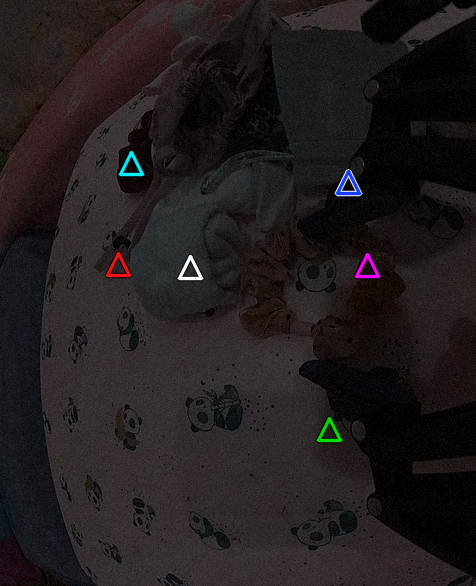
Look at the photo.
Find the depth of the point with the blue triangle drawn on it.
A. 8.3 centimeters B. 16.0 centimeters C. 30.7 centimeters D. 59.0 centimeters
A

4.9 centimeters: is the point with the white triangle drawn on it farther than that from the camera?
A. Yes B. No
A

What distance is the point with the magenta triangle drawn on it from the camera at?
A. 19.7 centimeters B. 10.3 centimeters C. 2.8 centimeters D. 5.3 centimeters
B

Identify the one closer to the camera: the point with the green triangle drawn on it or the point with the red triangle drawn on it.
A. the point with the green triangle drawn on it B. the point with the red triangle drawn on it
A

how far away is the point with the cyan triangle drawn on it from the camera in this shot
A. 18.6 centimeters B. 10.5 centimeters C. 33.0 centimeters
A

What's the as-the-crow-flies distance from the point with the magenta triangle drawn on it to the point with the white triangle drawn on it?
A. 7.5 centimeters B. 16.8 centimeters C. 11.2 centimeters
A

